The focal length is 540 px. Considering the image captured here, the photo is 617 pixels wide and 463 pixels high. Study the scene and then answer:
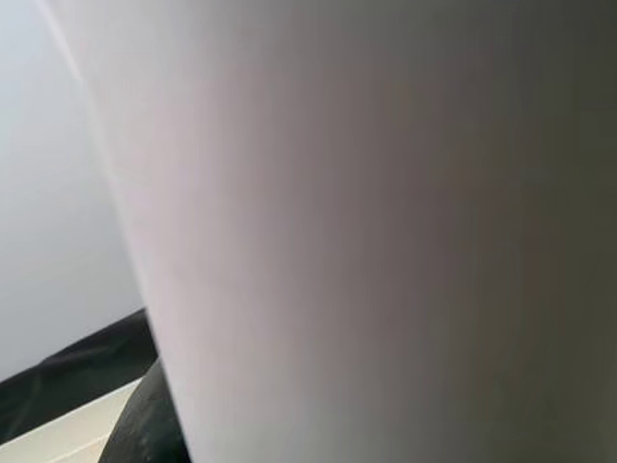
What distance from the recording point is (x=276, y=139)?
41 mm

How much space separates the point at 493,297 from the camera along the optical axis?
1.80 inches

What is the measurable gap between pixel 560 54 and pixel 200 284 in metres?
0.036

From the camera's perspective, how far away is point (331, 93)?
39 mm

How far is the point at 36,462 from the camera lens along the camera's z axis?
340 millimetres

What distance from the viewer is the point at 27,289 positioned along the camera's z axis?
543 millimetres

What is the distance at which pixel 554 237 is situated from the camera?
0.044 m

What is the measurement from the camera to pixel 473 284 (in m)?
0.045

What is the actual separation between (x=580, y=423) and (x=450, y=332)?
20 millimetres

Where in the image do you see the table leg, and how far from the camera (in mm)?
(402, 242), 43 mm

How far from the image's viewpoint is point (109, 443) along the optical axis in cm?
6.4

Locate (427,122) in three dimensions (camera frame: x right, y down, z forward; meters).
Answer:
(0.009, -0.008, 0.039)

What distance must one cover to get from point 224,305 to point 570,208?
0.102ft

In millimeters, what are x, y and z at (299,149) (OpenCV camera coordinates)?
(-1, -6, 41)

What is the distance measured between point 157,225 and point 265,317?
0.044 feet
